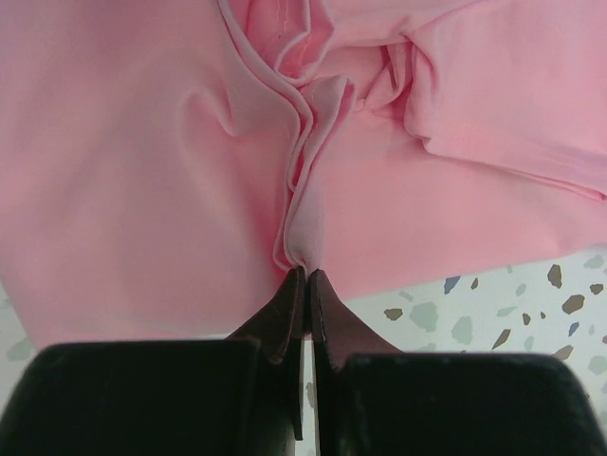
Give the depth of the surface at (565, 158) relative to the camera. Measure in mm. 222
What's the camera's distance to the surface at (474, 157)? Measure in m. 0.206
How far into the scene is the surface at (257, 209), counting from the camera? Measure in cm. 17.6
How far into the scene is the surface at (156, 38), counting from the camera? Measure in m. 0.155
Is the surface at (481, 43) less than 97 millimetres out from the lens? no
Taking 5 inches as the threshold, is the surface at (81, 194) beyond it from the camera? yes
